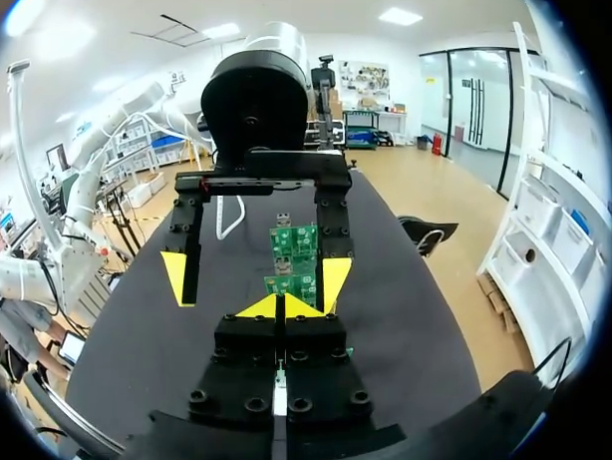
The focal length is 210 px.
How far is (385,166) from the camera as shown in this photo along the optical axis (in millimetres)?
2802

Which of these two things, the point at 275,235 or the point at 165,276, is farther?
the point at 165,276

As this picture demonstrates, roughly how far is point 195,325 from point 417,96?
480.8 cm

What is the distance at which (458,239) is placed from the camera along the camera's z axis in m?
1.47

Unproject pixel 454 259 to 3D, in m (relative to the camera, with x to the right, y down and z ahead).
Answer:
(1.128, 0.239, 1.301)

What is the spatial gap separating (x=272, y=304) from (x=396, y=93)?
14.728 feet

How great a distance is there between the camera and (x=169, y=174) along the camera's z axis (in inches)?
131.32

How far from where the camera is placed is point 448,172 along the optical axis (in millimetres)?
2653

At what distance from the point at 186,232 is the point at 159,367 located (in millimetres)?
262

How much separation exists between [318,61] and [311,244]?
3.85m

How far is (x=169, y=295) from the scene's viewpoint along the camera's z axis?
329 millimetres

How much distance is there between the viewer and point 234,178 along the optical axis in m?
0.15

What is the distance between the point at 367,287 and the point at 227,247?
305 mm

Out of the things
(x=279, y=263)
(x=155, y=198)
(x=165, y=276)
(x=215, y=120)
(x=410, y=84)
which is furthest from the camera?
(x=410, y=84)

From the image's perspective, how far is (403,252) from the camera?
1.346 feet

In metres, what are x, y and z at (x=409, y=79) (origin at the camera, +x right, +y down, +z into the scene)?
(2.143, -2.931, 3.016)

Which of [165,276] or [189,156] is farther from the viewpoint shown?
[189,156]

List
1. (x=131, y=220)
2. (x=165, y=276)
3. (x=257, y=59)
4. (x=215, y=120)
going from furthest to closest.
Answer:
(x=131, y=220) → (x=165, y=276) → (x=215, y=120) → (x=257, y=59)

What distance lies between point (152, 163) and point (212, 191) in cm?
472.7

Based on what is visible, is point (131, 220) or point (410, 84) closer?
point (131, 220)

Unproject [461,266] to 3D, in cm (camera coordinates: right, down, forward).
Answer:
(116.6, 28.7, 123.4)

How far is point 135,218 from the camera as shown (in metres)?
2.09

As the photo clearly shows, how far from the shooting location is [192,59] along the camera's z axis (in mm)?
2493
